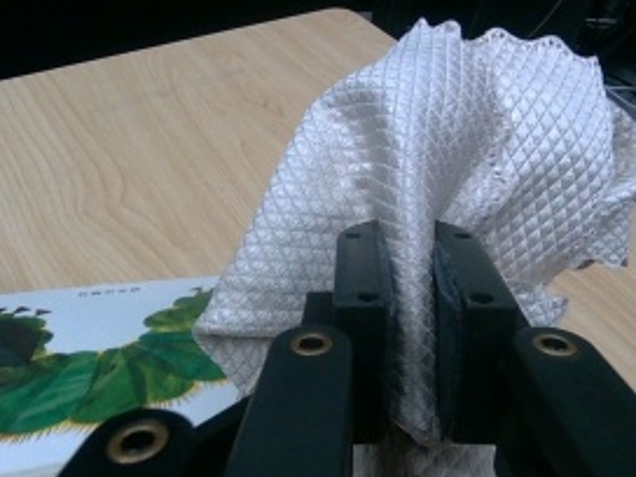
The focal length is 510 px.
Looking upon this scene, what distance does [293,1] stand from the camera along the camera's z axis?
3.842 ft

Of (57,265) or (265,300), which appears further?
(57,265)

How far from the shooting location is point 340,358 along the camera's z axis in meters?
0.067

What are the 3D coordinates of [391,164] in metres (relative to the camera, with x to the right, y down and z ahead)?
(0.014, -0.014, 0.097)

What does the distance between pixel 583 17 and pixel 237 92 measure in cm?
127.0

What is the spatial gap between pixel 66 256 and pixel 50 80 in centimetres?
21.6

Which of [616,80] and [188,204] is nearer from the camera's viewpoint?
[188,204]

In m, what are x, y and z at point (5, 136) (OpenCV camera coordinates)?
(-0.242, -0.079, 0.411)

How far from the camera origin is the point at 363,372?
76 millimetres

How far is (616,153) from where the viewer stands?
12.9 centimetres

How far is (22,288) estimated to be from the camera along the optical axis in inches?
12.49

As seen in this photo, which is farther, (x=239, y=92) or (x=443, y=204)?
(x=239, y=92)

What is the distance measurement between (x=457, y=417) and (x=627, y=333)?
0.313 metres

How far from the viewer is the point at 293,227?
0.103 m

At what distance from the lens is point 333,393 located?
61mm

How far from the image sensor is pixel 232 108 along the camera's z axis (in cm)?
46.2

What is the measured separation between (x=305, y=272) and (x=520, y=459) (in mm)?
52

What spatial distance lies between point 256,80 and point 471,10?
113.4 cm

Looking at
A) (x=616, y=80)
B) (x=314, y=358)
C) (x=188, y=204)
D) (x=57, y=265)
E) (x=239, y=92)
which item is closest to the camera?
(x=314, y=358)

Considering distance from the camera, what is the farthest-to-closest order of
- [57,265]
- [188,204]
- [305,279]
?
[188,204]
[57,265]
[305,279]

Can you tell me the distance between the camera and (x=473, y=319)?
2.83 inches

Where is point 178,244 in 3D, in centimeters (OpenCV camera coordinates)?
(-9.3, 0.4, 35.0)

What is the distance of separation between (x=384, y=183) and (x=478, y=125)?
29 millimetres
